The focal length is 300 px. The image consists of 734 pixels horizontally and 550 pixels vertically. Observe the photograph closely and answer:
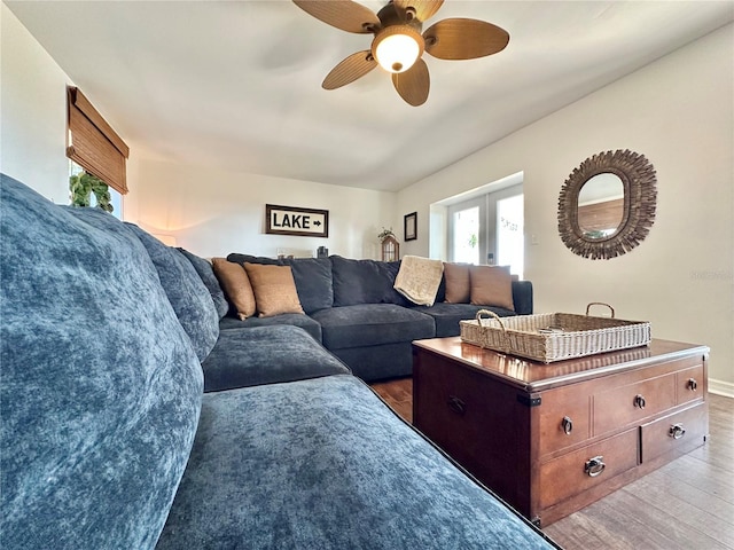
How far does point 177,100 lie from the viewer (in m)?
2.73

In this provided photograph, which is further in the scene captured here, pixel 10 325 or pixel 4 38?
pixel 4 38

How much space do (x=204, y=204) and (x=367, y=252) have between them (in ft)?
8.93

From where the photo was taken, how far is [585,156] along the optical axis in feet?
8.75

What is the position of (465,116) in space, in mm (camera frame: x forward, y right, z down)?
(2990, 972, -1574)

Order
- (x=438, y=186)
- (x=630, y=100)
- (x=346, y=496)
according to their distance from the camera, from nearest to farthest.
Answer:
(x=346, y=496) → (x=630, y=100) → (x=438, y=186)

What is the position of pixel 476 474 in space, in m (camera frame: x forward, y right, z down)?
(1.01, 0.37, 0.67)

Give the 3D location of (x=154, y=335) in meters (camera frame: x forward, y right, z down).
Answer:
(0.43, -0.31, 0.09)

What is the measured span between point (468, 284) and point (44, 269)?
9.24 feet

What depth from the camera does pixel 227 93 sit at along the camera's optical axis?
2.62 m

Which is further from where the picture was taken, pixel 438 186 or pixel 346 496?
pixel 438 186

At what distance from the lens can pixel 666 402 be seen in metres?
1.14

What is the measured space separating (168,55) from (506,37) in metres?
2.28

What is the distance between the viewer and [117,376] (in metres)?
0.31

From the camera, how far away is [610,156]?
8.13 ft

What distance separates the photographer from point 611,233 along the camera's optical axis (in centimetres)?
248

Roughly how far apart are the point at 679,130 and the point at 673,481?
2307mm

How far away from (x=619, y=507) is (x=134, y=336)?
1.42 metres

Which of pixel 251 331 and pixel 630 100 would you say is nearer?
pixel 251 331

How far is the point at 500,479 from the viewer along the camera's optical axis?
3.02 feet

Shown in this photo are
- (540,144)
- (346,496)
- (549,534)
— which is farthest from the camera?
(540,144)

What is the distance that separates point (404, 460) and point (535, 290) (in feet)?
10.3

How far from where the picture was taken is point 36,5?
1.80m
